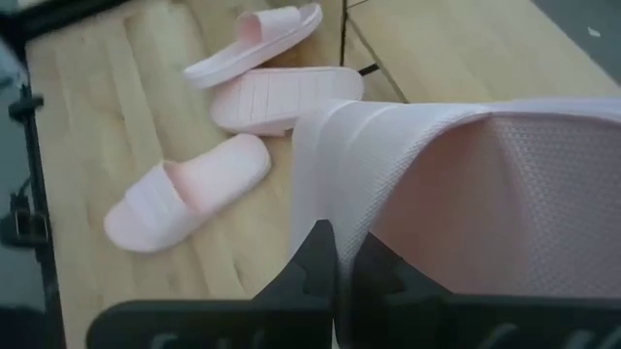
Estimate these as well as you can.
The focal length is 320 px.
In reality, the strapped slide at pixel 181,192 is 0.099 m wide.
